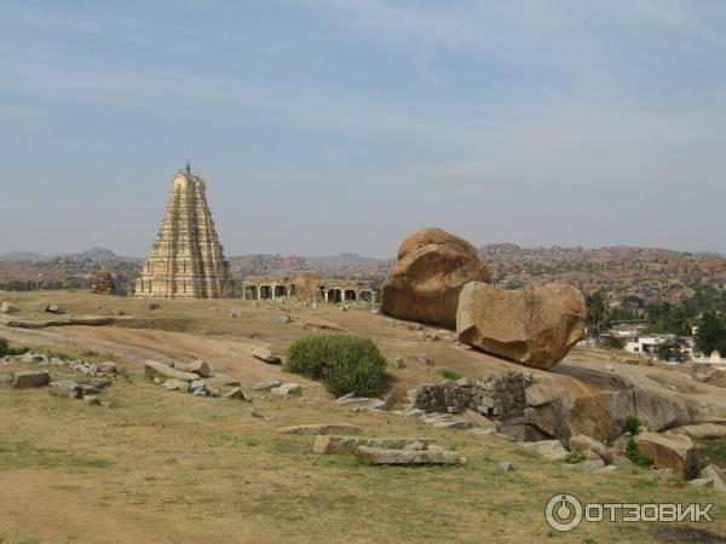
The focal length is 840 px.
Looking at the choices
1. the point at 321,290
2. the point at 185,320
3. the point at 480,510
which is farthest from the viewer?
the point at 321,290

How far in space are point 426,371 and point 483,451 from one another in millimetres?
12446

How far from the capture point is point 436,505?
10.7 meters

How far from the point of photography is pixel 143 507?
9820mm

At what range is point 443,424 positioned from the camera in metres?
18.2

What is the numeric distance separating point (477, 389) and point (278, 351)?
25.2 ft

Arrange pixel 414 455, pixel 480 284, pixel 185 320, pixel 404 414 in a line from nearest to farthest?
pixel 414 455
pixel 404 414
pixel 480 284
pixel 185 320

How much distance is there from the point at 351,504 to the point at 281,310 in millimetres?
33831

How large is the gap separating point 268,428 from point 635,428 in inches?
676

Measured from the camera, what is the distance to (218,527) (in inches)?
363

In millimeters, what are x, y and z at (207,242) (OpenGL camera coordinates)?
(-13358, 2547, -71875)

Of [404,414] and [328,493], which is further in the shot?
[404,414]

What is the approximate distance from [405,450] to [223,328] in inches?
875

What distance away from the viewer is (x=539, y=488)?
1215 cm

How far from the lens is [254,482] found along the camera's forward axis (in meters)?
11.3

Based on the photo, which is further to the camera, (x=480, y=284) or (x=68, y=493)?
(x=480, y=284)

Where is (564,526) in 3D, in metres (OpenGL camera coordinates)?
(2.43, -3.08, -10.11)

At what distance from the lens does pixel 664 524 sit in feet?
34.2

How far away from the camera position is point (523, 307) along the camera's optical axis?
28.4 metres

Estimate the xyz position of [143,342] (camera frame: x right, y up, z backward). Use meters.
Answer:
(-6.98, -2.25, -26.58)

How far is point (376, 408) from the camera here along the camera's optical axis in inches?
803

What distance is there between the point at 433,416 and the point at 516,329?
9118 mm

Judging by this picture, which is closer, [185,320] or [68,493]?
[68,493]
